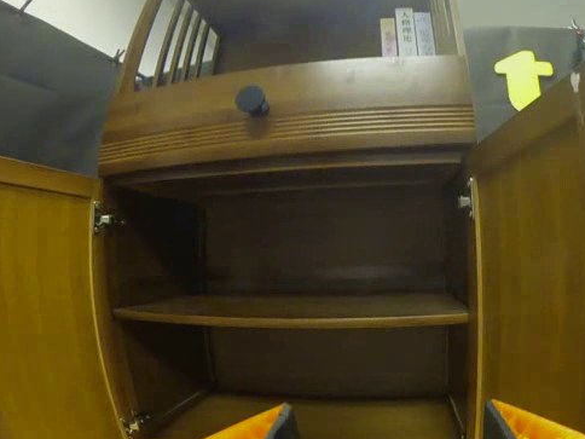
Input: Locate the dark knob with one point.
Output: (252, 100)
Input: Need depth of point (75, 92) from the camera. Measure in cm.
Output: Roughly 113.3 centimeters
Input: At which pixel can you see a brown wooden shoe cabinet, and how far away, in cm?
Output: (337, 119), 45.7 centimeters
